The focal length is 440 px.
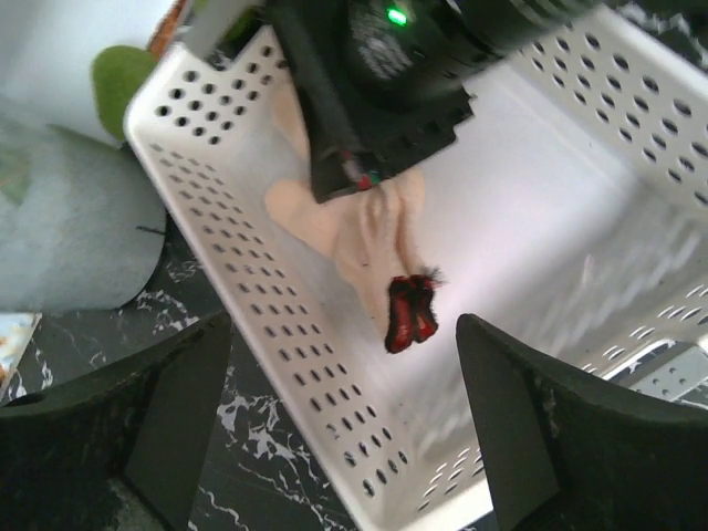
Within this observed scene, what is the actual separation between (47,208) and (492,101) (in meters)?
0.288

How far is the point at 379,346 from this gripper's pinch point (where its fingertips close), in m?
0.128

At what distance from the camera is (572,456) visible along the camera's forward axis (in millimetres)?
74

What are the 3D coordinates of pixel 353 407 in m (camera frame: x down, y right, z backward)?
(0.076, 0.004, -0.237)

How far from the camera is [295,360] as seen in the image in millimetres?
227

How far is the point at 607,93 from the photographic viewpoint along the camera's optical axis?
197 mm

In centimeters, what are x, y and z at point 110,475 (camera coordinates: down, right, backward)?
(3.6, -4.1, -7.5)

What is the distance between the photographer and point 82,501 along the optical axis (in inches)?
2.73

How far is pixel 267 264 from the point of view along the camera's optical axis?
28.0cm

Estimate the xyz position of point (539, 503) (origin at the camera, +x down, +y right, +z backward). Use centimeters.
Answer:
(4.7, 3.9, -8.7)

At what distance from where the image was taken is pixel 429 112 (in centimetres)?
19.6

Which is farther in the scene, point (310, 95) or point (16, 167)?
point (16, 167)

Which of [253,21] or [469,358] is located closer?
[469,358]

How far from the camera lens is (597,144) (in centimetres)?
23.3

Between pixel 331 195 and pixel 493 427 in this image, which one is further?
pixel 331 195

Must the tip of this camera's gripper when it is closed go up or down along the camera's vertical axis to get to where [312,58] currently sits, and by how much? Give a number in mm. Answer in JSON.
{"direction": "up", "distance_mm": 102}

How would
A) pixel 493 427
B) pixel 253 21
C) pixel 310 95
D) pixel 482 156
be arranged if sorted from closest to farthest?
pixel 493 427 < pixel 310 95 < pixel 482 156 < pixel 253 21

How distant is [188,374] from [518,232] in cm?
19.8

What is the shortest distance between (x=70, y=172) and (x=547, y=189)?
0.306m

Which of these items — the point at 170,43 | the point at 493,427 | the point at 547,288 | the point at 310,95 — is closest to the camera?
the point at 493,427

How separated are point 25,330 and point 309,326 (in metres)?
0.348

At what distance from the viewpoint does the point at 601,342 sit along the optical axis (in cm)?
22.3

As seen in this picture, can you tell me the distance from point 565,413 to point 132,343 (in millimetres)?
369

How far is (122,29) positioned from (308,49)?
314 millimetres

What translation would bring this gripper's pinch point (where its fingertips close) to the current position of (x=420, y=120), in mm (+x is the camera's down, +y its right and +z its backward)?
(-85, 34, -44)

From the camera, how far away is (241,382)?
0.317m

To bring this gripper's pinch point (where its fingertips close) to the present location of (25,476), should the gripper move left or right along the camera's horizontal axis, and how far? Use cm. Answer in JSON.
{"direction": "left", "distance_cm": 4.2}
